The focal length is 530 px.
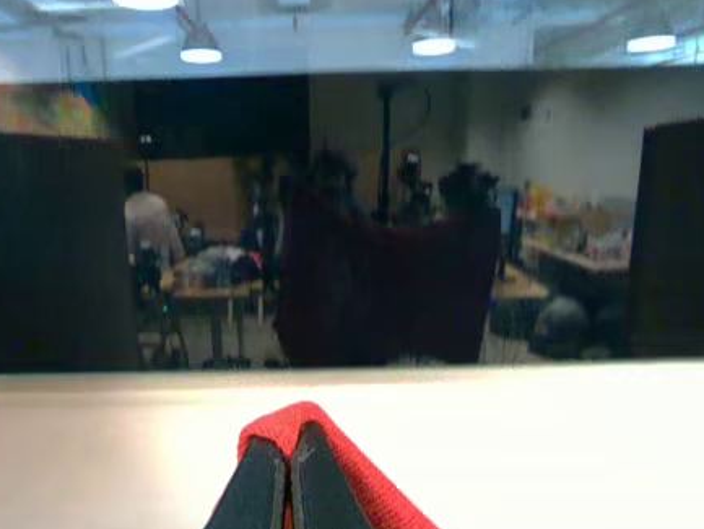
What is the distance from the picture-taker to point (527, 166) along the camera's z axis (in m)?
0.769

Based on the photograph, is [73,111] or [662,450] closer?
[73,111]

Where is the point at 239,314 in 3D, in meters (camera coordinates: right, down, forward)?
(-0.170, 0.076, 0.781)

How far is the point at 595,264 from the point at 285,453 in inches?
31.86

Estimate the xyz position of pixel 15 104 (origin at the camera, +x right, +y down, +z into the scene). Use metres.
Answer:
(-0.474, -0.225, 0.692)

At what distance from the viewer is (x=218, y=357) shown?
791 millimetres

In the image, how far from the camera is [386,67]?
2.384 feet

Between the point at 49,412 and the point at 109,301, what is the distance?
0.597 feet

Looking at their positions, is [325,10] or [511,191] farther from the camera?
[511,191]

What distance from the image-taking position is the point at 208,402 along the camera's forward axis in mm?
748

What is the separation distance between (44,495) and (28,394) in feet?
0.529

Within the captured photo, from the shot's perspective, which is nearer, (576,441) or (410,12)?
(410,12)

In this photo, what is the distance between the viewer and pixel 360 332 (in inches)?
31.45

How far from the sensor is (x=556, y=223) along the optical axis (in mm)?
789

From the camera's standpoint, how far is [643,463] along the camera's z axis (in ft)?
2.690

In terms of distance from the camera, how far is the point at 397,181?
0.759 metres

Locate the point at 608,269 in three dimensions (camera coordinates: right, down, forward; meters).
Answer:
(0.369, 0.007, 0.808)

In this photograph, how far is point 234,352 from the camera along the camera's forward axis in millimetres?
792

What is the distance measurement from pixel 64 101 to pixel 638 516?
1.036 metres

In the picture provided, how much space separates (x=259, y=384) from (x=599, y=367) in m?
0.508

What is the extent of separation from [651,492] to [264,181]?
732mm
